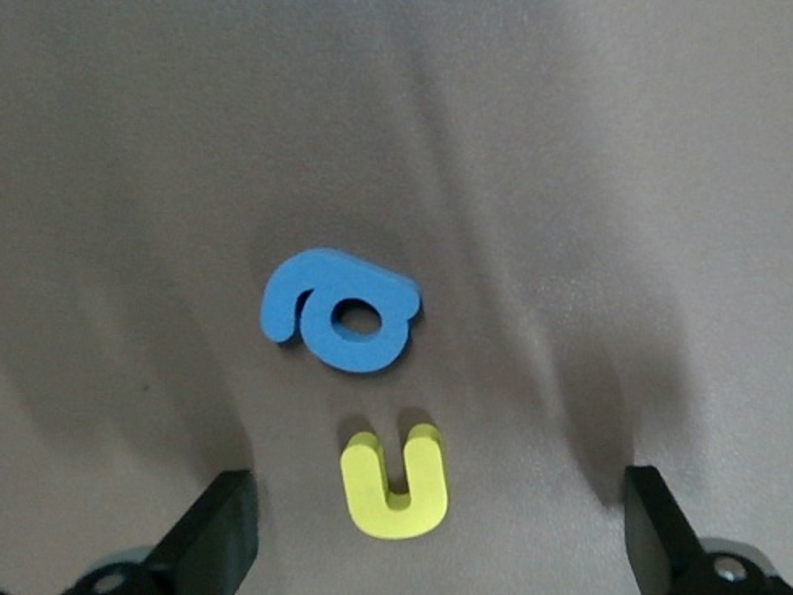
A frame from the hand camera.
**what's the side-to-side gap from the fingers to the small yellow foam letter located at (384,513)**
1.2 cm left.

